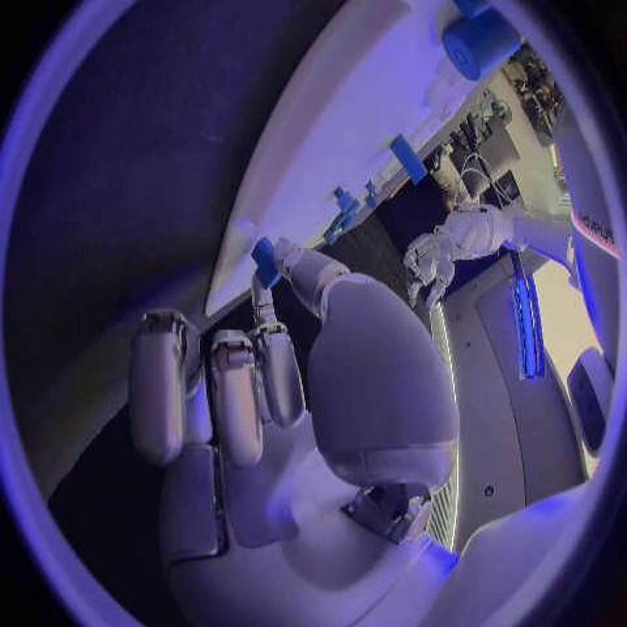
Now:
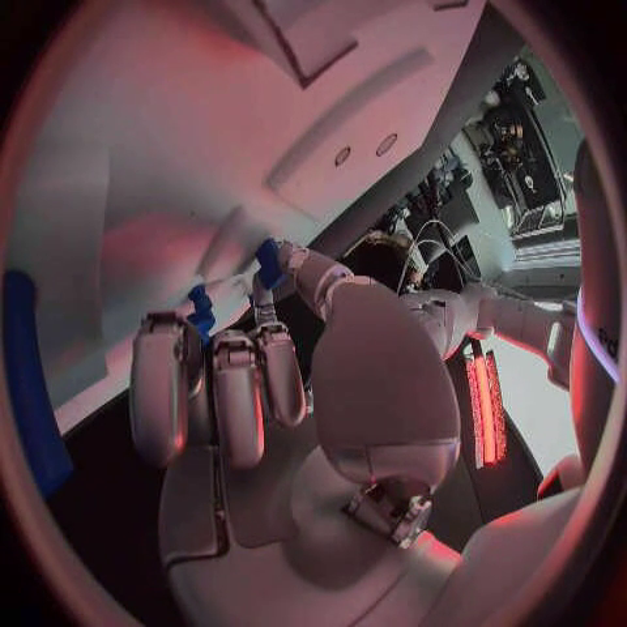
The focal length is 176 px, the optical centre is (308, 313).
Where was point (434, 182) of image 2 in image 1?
[472, 120]
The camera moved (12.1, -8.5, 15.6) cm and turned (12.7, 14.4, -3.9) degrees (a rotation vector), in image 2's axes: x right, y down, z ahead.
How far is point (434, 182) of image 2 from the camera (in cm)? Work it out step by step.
Match in image 1: (472, 120)
Lens distortion: too large to triangulate
Depth by eye: about 45.8 cm
